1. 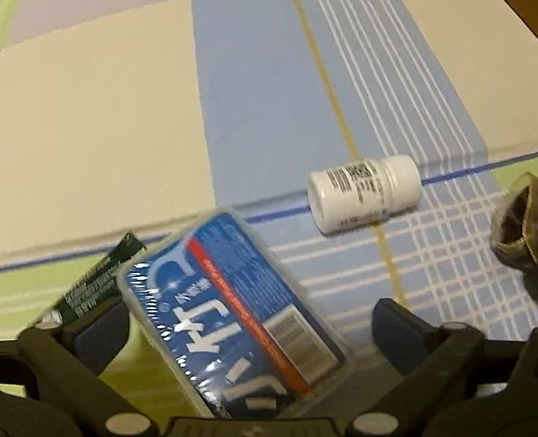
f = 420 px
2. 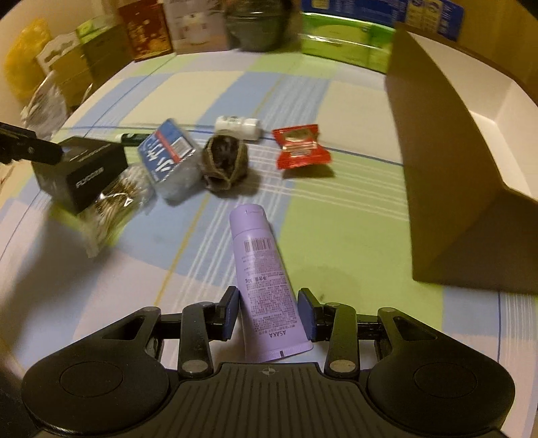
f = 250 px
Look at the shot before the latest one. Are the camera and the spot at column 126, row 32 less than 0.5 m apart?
Yes.

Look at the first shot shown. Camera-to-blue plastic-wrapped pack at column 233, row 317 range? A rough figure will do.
Roughly 0.14 m.

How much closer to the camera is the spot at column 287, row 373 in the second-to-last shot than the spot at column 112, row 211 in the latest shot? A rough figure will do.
0.08 m.

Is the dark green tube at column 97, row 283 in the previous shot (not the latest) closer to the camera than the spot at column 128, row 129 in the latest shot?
Yes.

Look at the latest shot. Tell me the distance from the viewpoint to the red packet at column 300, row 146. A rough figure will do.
Roughly 0.23 m.

